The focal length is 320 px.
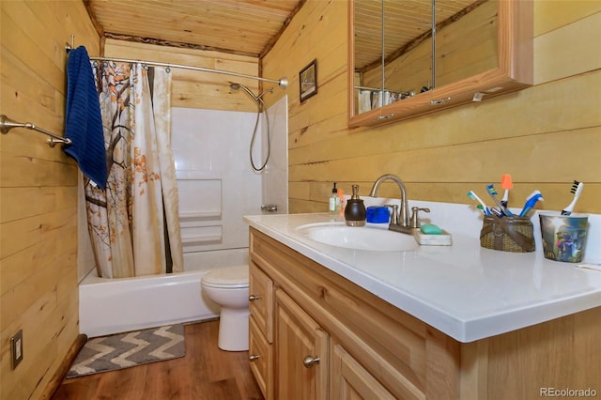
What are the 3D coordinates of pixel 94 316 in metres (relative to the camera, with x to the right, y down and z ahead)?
(-1.31, 0.74, 2.00)

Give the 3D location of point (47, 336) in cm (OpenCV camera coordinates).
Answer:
(-120, 65, 150)

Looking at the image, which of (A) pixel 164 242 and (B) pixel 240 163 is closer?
(A) pixel 164 242

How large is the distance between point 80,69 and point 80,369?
1.63m

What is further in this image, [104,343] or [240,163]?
[240,163]

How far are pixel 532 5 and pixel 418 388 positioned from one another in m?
0.95

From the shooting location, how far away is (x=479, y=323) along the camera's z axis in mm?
399

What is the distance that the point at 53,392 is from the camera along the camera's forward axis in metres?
1.50

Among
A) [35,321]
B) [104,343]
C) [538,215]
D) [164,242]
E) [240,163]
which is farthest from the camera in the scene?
[240,163]

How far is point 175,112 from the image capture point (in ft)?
9.35

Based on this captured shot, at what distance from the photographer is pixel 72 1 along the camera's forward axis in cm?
188

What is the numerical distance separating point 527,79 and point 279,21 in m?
2.13

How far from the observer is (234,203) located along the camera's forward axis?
3.05 meters

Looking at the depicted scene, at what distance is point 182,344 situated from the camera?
77.2 inches

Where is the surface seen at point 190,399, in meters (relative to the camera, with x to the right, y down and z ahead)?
(-0.52, 0.94, 1.48)

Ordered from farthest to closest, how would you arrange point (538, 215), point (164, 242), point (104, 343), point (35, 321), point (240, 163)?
point (240, 163) > point (164, 242) > point (104, 343) > point (35, 321) > point (538, 215)

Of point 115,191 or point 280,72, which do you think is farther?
point 280,72

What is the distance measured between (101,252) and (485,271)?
2.30 meters

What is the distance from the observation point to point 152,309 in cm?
213

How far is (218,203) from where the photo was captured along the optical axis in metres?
2.99

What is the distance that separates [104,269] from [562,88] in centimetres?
252

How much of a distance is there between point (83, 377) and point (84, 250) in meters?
0.81

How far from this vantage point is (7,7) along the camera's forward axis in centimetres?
116
